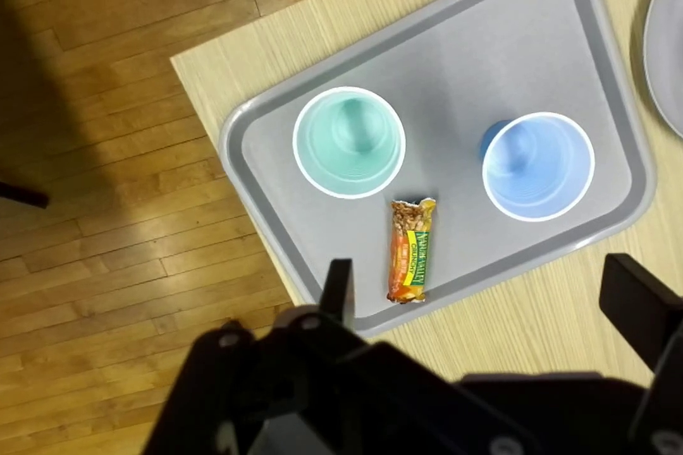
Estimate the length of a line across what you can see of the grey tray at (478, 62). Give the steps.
True size ≈ 41.6 cm
Edges: (260, 232), (625, 73)
Size in pixels = √((625 - 260)² + (232 - 73)²) = 398 px
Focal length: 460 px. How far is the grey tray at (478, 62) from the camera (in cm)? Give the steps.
Distance from the camera = focal length × true size / size in pixels = 460 × 41.6 / 398 = 48.1 cm
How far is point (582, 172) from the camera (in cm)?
39.6
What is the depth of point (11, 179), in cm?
127.0
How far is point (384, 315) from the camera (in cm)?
55.9
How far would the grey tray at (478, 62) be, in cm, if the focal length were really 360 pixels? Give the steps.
Distance from the camera = focal length × true size / size in pixels = 360 × 41.6 / 398 = 37.6 cm
